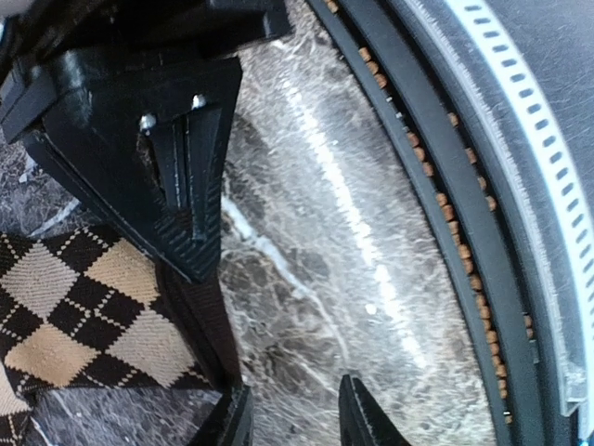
**Question:** Which one is more distant from the lens: the spot at (380, 394) or the spot at (174, 44)?
(1) the spot at (380, 394)
(2) the spot at (174, 44)
**Answer:** 1

**Question:** Estimate depth: the spot at (74, 150).
(1) 6.0cm
(2) 3.4cm
**Answer:** 1

**Question:** how far away is the spot at (174, 44) from the spot at (380, 394)
(1) 15.9cm
(2) 7.9cm
**Answer:** 1

